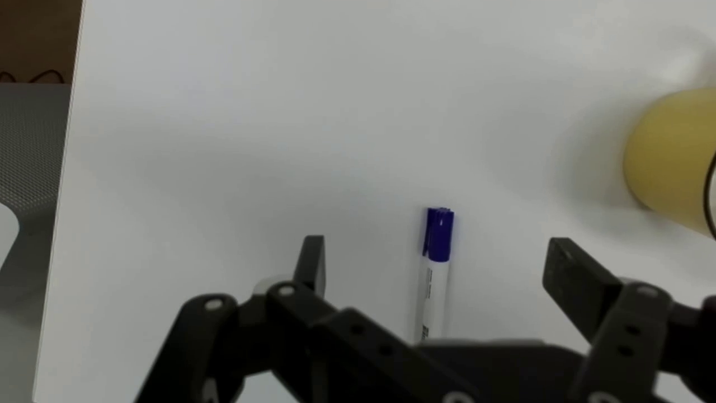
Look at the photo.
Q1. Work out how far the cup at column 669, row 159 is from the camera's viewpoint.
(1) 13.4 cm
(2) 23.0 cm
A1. 2

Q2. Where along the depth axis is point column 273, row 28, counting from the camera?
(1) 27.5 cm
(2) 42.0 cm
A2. 1

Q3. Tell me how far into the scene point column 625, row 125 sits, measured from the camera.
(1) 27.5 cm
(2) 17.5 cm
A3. 1

